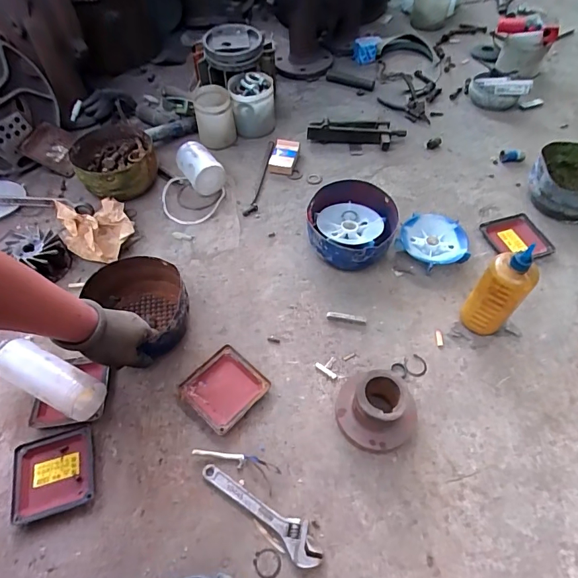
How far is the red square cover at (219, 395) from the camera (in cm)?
67.0
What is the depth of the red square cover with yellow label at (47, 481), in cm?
60.2
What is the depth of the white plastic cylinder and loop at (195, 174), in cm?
91.2
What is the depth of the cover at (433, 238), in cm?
82.4
